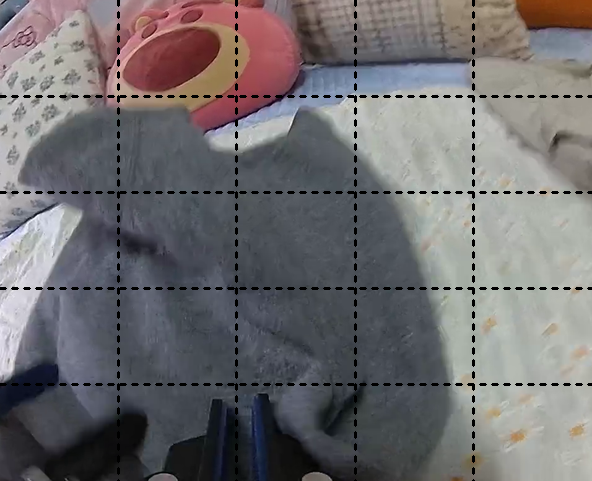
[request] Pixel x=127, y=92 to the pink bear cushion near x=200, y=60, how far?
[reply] 13.7 cm
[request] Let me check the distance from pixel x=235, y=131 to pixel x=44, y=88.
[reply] 43.2 cm
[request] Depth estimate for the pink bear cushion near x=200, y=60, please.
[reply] 50.9 cm
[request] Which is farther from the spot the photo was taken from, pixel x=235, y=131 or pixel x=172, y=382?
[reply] pixel x=235, y=131
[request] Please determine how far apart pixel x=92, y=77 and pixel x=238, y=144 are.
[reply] 41.4 cm
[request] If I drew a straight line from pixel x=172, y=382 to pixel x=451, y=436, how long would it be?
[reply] 11.2 cm
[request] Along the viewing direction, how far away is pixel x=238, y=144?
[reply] 45.8 cm
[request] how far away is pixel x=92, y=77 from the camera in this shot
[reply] 62.3 cm
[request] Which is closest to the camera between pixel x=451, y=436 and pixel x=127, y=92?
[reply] pixel x=451, y=436
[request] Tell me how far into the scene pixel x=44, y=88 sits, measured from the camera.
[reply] 58.6 cm
